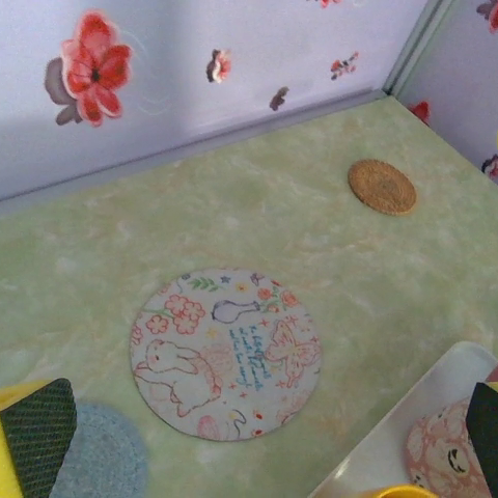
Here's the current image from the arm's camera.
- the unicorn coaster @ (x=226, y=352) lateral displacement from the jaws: Left: 1.6 inches
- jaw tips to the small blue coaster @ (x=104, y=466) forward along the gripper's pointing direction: 4.5 inches
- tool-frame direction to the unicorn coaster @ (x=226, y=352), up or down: Down
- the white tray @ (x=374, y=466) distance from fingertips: 12.6 inches
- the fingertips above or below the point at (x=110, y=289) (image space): Below
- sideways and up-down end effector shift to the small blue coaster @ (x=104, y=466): Left: 4.9 inches and down: 8.6 inches
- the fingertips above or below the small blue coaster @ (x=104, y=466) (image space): Above
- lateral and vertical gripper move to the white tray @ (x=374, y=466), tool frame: Right: 3.6 inches and down: 10.6 inches
